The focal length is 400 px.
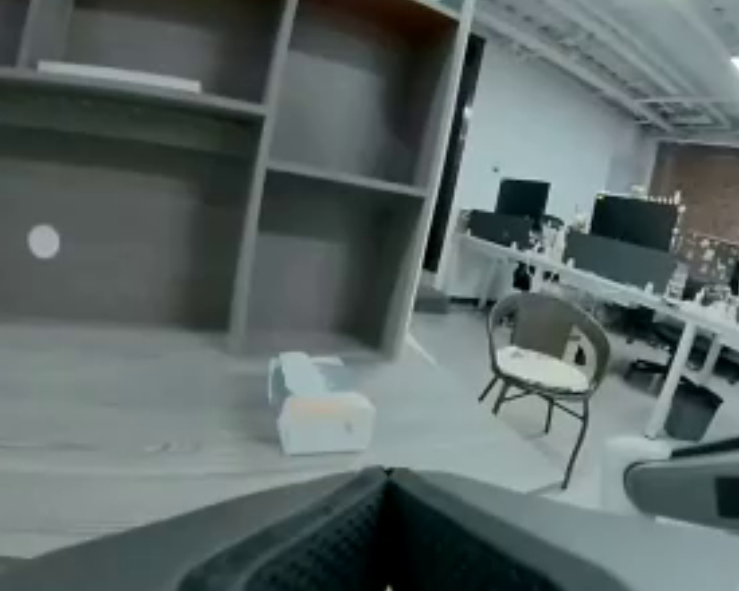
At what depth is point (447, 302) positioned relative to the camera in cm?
373.6

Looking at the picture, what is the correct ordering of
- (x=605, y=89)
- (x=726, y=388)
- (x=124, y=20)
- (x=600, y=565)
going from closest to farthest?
1. (x=600, y=565)
2. (x=124, y=20)
3. (x=726, y=388)
4. (x=605, y=89)

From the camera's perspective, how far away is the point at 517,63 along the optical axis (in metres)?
3.43

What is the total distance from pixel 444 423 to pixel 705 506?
0.35m

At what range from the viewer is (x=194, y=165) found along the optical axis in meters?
0.55

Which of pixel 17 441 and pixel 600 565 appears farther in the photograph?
pixel 17 441

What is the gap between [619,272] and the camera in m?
2.20

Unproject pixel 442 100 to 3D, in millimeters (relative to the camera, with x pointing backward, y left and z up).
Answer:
(-560, -108, 291)

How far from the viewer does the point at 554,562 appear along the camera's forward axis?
0.06m

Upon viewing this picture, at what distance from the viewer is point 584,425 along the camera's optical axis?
144.2 cm

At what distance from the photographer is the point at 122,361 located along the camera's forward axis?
1.517 ft

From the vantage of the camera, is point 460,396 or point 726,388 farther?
point 726,388

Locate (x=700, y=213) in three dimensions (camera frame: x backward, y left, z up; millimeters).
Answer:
(-3962, -3945, 946)

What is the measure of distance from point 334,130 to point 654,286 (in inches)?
84.73

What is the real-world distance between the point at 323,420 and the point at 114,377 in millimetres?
259

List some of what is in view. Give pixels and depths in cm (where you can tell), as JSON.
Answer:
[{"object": "tissue box", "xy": [318, 401], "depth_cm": 37.4}, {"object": "desk", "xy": [1, 425]}]

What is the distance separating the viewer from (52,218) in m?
0.49

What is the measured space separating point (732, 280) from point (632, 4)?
6.953ft
